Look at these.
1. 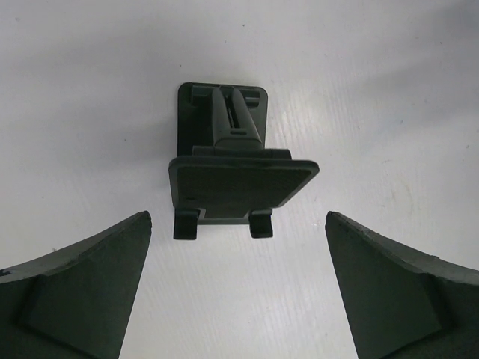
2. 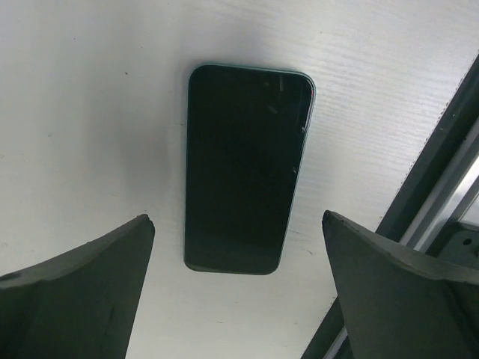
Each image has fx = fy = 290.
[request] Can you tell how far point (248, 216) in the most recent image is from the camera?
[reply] About 19.8cm from the camera.
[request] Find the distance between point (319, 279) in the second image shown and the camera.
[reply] It's about 23.6cm away.
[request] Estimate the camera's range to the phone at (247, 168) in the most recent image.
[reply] I'd estimate 18.2cm.
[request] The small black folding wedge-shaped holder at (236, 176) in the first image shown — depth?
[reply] 13.2cm from the camera.
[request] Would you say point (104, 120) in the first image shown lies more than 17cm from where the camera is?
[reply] yep
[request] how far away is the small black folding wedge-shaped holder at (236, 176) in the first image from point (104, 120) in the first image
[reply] It comes to 14.4cm.
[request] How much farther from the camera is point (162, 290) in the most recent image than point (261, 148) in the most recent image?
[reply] Around 5.5cm, I think.
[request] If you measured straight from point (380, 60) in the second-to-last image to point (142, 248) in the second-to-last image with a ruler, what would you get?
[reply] Approximately 23.9cm.
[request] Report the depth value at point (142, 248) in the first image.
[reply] It's roughly 13.7cm from the lens.
